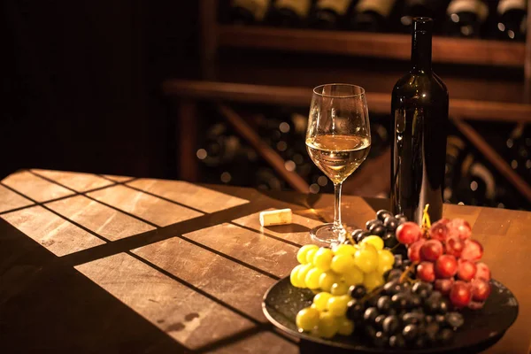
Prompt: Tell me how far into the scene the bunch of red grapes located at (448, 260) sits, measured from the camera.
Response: roughly 1.458 meters

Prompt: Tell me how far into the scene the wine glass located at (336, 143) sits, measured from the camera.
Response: roughly 1.753 meters

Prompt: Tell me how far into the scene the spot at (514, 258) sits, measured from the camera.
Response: roughly 1.720 meters

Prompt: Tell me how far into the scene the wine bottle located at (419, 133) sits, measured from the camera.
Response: roughly 1.742 meters

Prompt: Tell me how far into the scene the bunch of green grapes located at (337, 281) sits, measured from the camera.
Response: roughly 1.487 meters

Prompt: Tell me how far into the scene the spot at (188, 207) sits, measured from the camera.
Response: roughly 1.929 meters

